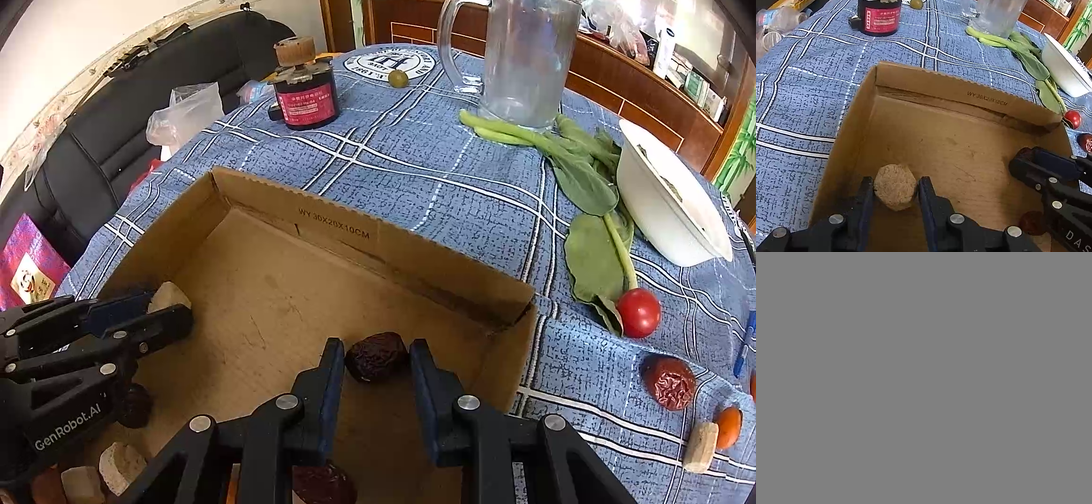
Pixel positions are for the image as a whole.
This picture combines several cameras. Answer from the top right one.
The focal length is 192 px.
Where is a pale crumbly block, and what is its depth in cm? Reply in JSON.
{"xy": [894, 187], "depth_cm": 11.4}
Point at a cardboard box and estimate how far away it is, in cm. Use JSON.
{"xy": [848, 121], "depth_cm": 11.5}
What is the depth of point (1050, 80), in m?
0.249
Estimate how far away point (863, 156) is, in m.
0.142
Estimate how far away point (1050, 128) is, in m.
0.160
